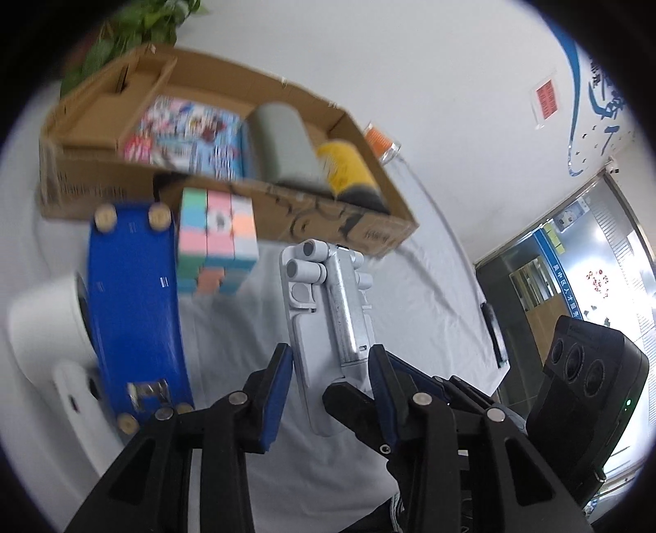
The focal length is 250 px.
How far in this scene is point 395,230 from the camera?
381mm

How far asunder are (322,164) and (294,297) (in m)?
0.276

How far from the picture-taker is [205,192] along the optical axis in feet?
0.687

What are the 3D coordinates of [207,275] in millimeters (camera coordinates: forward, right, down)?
(208, -109, -6)

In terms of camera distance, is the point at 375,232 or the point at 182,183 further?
the point at 375,232

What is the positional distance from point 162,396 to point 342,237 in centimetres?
30.2

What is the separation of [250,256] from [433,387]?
0.594 feet

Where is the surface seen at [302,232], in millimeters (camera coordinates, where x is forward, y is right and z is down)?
(323, -35, -65)

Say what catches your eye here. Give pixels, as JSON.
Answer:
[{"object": "grey cylinder", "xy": [283, 143]}, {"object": "pastel puzzle cube", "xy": [217, 242]}, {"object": "blue curved board", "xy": [135, 304]}, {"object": "colourful book", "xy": [189, 135]}]

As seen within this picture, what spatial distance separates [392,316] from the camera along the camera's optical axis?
0.401m

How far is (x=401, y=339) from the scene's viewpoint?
0.385 metres

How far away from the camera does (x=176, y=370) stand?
159mm

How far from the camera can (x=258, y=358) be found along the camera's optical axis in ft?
0.785

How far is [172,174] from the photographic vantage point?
18.2 cm

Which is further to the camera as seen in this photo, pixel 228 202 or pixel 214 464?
pixel 228 202

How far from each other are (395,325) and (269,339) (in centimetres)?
21.9

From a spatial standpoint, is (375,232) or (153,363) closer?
(153,363)

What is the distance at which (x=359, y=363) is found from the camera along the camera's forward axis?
154 mm
